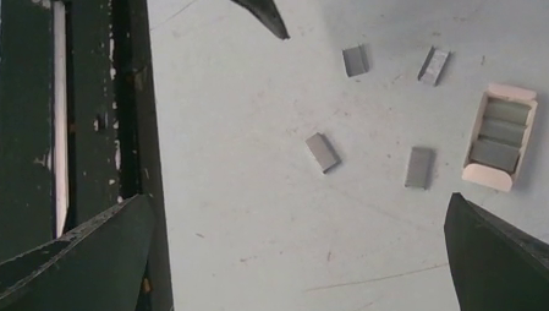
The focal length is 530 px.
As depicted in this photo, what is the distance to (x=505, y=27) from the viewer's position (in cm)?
34.4

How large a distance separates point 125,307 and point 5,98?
40.5 centimetres

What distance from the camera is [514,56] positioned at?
0.34m

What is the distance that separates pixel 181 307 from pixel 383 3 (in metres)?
0.26

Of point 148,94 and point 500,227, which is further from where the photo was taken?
point 148,94

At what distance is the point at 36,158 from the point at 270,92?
0.671ft

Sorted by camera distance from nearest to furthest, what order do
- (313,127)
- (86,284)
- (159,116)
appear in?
(86,284) → (313,127) → (159,116)

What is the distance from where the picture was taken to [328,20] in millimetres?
391

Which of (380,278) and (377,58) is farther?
(377,58)

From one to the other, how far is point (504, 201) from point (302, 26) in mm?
192

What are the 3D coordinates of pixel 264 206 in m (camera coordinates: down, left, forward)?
(0.035, 0.006, 0.366)

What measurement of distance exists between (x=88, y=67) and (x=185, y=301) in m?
0.22

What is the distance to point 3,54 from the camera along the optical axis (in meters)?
0.49

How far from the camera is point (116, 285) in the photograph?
12.3cm

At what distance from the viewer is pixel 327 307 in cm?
33.1

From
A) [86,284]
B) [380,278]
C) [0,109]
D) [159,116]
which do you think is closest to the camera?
[86,284]

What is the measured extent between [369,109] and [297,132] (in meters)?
0.05

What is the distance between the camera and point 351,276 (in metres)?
0.33

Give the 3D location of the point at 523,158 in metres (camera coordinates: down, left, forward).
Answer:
(0.002, -0.154, 0.316)

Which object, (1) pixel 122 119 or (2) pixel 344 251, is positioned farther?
(1) pixel 122 119

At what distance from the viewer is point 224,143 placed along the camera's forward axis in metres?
0.39

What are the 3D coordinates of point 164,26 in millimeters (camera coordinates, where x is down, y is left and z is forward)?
(-107, 91, 442)

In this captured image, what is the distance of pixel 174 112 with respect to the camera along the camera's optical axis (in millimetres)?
414
